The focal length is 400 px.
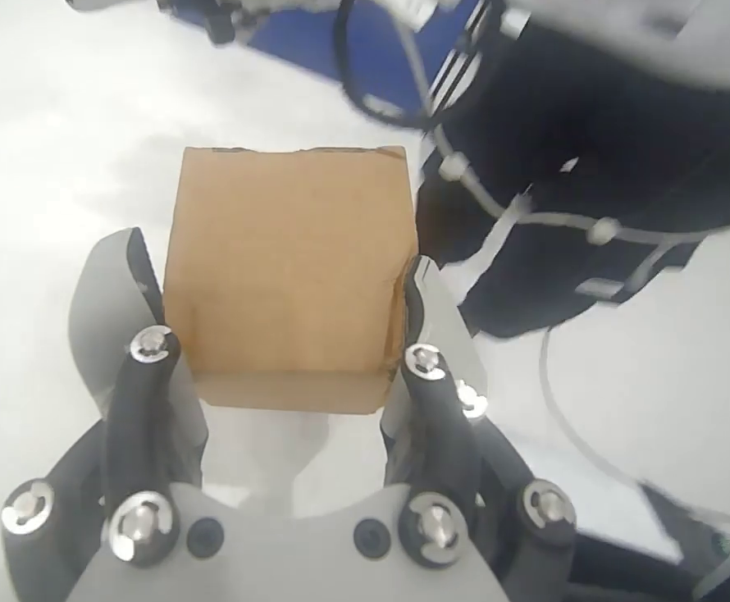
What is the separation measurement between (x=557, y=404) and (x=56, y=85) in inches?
56.21

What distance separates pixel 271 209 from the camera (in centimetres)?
12.7

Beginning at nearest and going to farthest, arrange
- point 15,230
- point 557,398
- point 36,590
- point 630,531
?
1. point 36,590
2. point 15,230
3. point 630,531
4. point 557,398

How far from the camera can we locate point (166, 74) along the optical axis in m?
0.36

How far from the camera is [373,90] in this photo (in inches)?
20.08

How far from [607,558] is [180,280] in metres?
0.77

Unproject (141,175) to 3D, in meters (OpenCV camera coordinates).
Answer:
(-0.176, -0.099, 0.279)

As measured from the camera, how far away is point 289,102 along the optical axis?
415mm

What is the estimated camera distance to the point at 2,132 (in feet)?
0.81

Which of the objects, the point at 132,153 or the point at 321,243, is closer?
the point at 321,243

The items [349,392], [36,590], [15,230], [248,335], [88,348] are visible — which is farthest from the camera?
[15,230]

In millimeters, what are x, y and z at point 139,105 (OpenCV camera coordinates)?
(-209, -183, 321)

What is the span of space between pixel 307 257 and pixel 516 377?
1.30m

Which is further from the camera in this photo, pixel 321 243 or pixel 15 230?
pixel 15 230

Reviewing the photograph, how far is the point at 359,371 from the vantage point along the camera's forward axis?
11.7cm

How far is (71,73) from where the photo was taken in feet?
1.01

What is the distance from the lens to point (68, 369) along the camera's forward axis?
190 millimetres

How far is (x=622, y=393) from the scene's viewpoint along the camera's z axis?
145.4 centimetres

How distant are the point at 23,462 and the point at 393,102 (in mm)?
534

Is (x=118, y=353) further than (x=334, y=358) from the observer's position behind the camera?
No

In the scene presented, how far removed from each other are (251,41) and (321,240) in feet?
1.56

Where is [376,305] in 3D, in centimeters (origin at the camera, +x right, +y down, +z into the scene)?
(0.3, 0.1, 12.3)

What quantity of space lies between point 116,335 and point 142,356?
0.01 meters
